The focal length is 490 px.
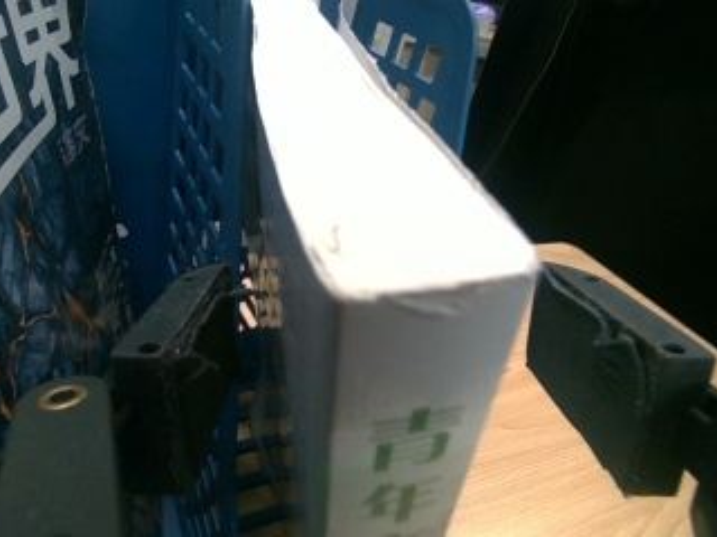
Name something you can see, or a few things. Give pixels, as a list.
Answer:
- magazine [366,258]

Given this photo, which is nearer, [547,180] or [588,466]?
[588,466]

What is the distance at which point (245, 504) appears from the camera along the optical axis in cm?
28.4

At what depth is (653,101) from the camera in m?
1.356

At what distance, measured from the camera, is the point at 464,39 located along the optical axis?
174mm

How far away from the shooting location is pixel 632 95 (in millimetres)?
1402

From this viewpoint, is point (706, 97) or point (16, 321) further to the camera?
point (706, 97)

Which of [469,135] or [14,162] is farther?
[469,135]

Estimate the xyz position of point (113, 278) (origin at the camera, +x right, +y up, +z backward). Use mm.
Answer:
(-107, -4, -206)

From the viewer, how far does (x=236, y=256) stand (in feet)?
0.459

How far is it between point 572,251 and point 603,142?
955mm

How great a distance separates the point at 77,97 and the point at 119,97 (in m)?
0.034

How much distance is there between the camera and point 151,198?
228mm

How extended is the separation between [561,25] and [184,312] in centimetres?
156.1

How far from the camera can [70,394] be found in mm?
64

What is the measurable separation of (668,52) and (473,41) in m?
1.458

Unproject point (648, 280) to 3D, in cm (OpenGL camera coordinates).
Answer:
(82.1, -3.5, -141.6)

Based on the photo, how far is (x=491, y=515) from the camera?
1.054 ft
